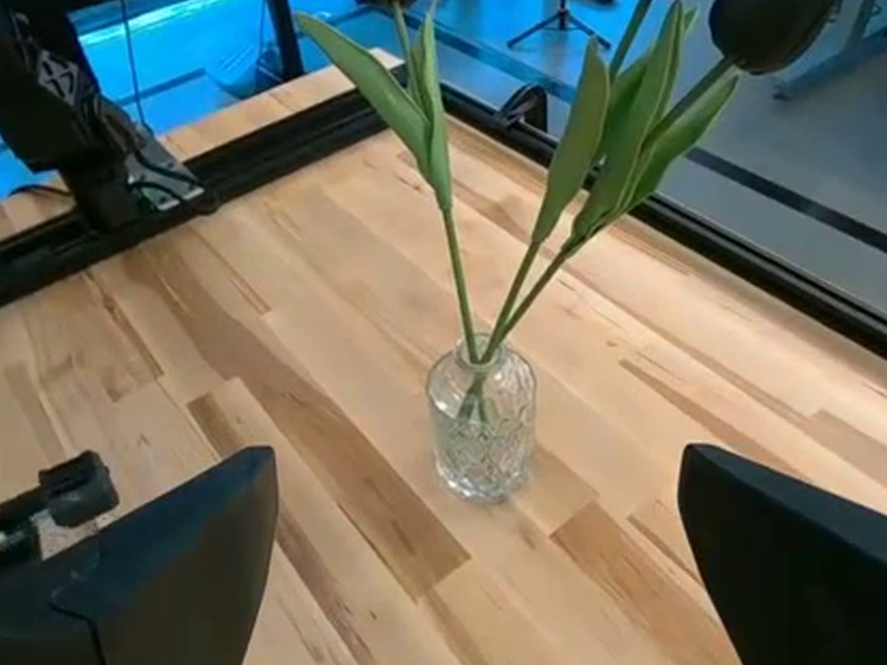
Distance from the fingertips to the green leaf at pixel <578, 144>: twenty-one centimetres.
